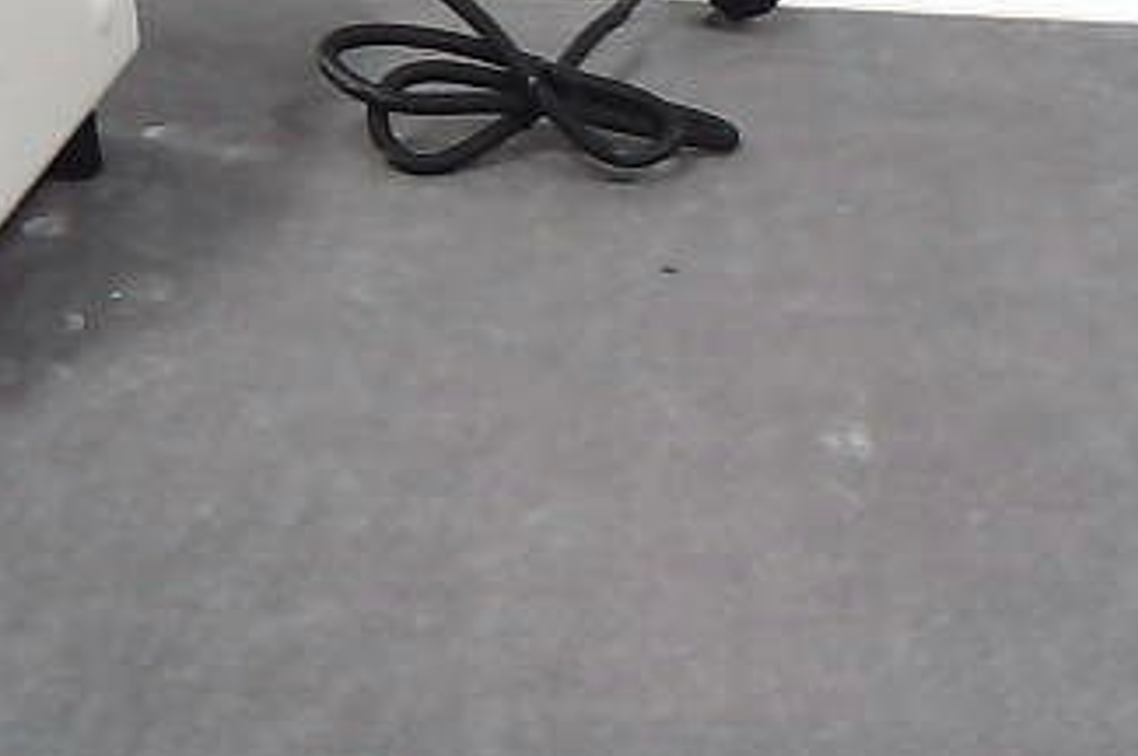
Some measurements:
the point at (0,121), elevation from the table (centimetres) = 5.1
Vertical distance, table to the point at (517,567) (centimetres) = 0.0
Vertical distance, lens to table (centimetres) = 20.8
